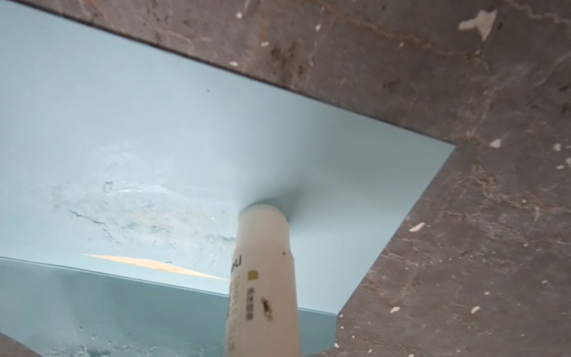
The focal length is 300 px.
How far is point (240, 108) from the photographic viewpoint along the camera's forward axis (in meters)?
0.111

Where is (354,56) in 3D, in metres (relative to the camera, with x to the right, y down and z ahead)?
(0.022, -0.038, 0.107)

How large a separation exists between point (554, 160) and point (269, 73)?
125 mm

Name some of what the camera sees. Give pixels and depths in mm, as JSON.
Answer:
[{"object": "glue stick", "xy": [264, 288], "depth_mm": 99}]

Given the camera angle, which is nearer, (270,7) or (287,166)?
(270,7)

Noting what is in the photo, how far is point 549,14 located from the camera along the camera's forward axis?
107mm

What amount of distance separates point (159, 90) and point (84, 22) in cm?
2.7

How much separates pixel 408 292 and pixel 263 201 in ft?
0.348

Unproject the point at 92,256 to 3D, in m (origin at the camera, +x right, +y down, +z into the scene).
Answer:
(-0.094, 0.036, 0.139)

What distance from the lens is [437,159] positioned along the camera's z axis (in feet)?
0.428

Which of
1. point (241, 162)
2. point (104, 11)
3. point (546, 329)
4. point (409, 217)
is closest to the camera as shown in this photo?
point (104, 11)

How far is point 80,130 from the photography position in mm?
109

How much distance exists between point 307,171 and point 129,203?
0.077 m

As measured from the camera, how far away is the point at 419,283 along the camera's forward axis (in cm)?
17.2

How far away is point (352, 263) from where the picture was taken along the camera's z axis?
0.159 metres

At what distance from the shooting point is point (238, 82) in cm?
10.6

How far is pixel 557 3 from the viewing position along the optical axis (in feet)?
0.347
